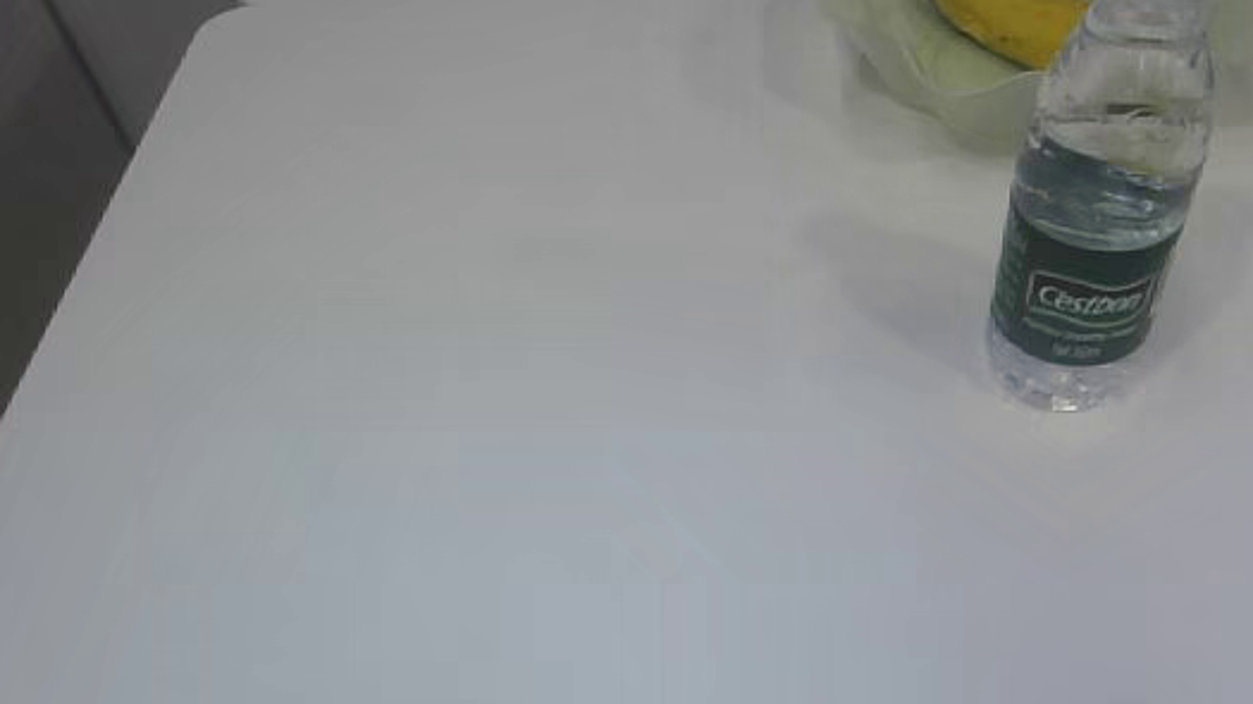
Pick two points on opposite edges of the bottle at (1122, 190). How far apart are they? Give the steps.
Real size ≈ 5.7 cm
Endpoints: (1019, 159), (1188, 210)
Apparent size = √((1188 - 1019)² + (210 - 159)²) = 177 px
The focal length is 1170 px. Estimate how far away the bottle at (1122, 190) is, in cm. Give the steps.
Depth = focal length × real size / apparent size = 1170 × 5.7 / 177 = 37.7 cm
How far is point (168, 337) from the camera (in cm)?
48.7
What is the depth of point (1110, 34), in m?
0.357
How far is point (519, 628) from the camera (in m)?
0.392
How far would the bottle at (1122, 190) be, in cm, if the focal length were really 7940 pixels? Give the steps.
Depth = focal length × real size / apparent size = 7940 × 5.7 / 177 = 255.7 cm
